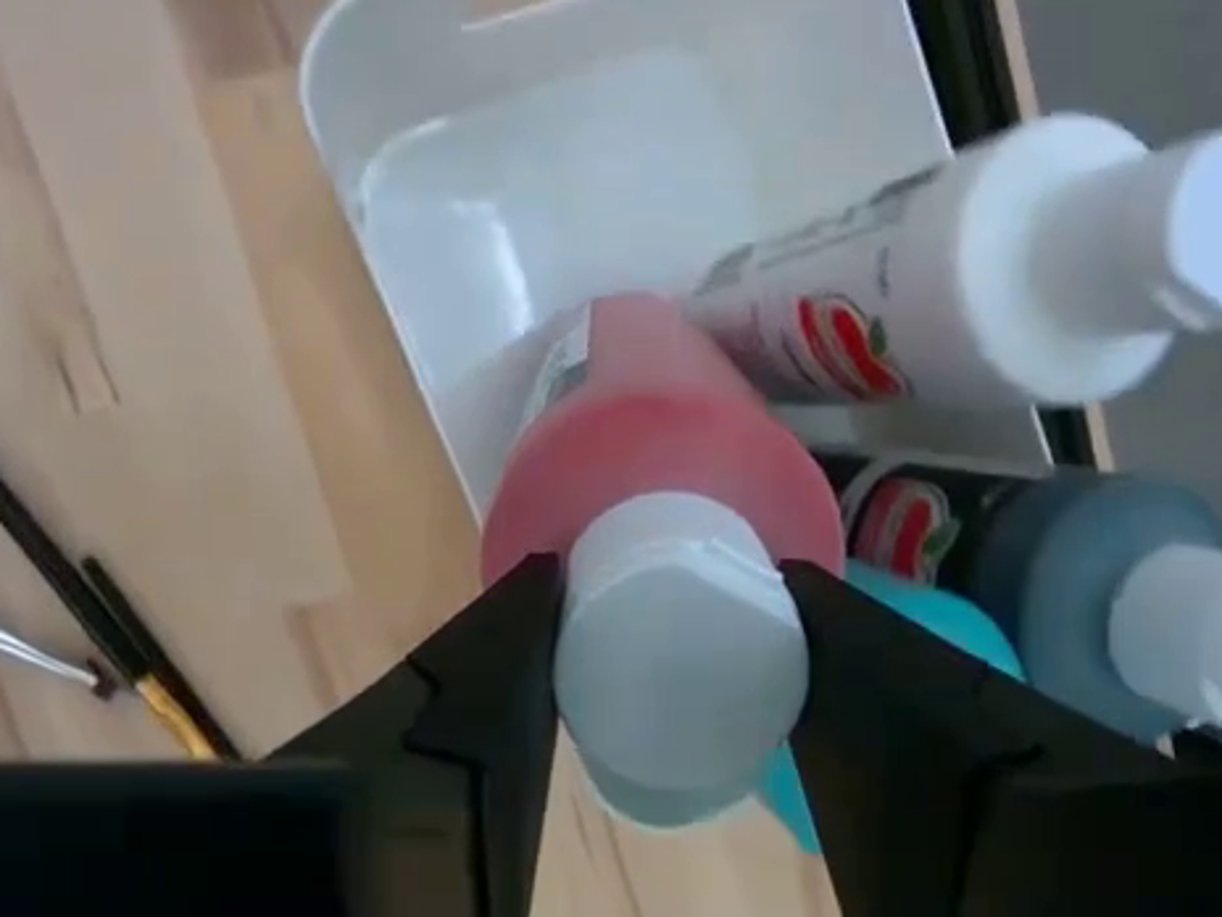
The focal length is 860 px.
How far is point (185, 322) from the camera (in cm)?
24.0
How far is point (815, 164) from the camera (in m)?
0.259
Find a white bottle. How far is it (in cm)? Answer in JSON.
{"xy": [999, 288], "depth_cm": 14.0}
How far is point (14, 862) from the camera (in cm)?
3.7
